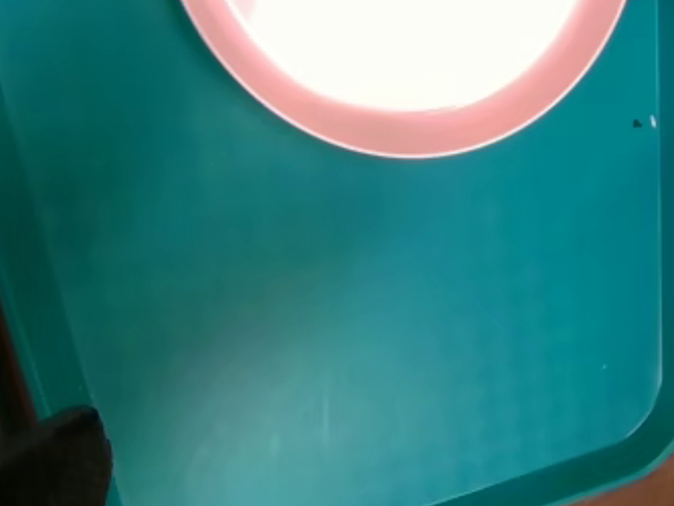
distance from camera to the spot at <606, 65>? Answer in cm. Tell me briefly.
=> 28.2cm or so.
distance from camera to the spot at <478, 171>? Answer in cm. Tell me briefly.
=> 28.7cm or so.
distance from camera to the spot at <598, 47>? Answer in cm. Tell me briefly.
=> 25.5cm or so.
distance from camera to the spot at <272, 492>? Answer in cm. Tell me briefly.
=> 31.6cm or so.
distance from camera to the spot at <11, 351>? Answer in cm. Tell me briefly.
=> 27.5cm or so.
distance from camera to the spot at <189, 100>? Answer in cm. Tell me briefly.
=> 25.7cm or so.
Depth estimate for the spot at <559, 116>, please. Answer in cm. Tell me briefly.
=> Estimated at 28.6cm.
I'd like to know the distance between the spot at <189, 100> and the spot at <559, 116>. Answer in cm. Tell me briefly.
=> Roughly 15.9cm in a straight line.
